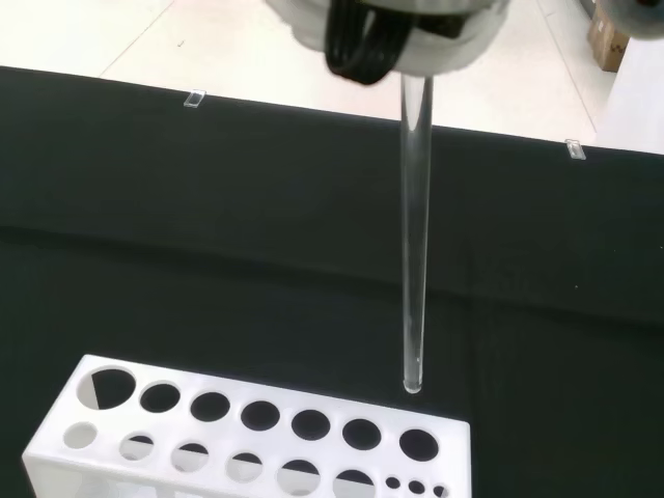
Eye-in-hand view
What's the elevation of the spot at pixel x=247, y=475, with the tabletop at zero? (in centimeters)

6.8

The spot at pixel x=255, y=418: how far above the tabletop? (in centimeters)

7.1

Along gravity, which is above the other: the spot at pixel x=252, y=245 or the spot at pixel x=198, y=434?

spot at pixel x=198, y=434

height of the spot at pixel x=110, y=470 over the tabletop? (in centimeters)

7.5

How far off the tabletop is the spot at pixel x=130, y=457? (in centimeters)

6.8

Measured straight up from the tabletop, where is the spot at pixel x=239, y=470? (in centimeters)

6.9

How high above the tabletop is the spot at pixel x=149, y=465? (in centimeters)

7.6

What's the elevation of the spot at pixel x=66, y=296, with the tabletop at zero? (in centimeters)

0.0

